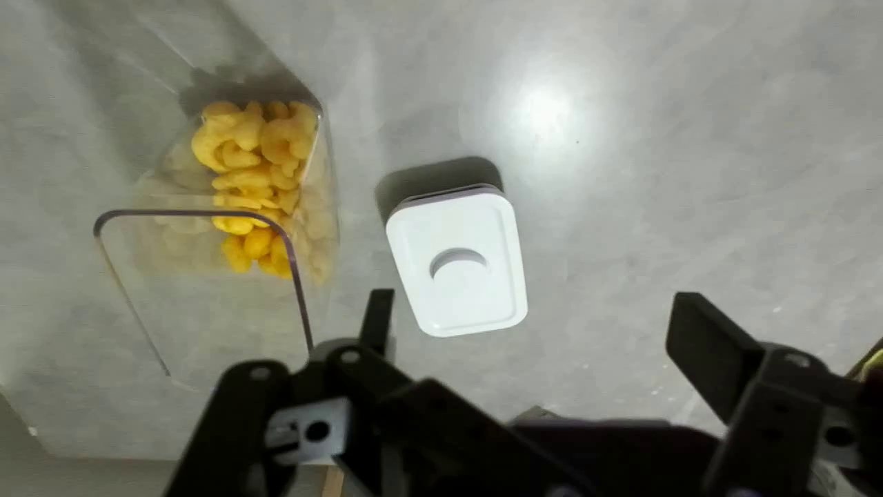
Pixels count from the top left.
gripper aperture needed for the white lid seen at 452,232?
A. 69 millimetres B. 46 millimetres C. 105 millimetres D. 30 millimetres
C
